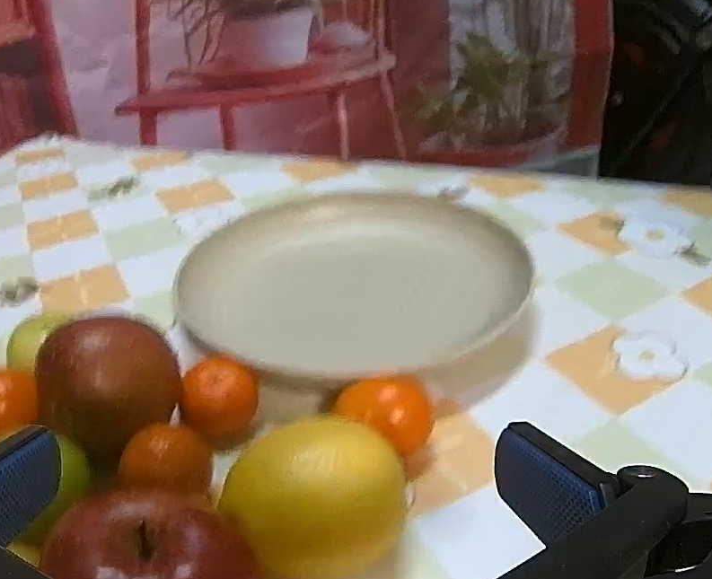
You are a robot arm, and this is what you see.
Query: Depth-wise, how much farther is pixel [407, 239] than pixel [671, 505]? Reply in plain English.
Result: Pixel [407, 239] sits 35 cm further back.
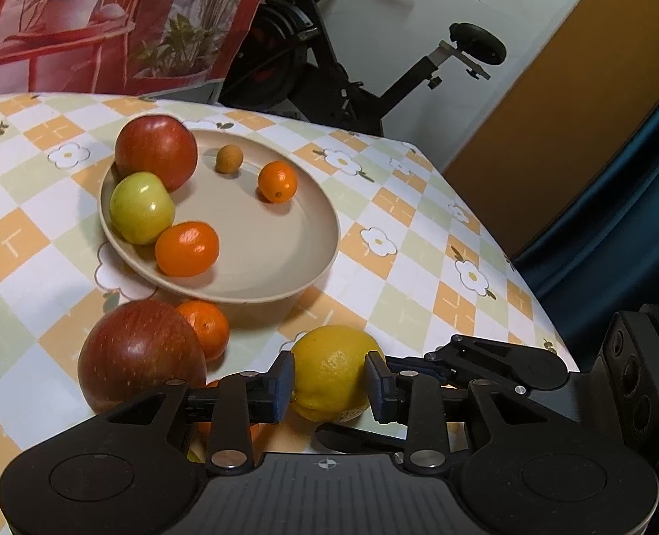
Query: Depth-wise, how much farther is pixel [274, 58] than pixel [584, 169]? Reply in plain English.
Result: Pixel [274, 58] sits 45 cm further back.
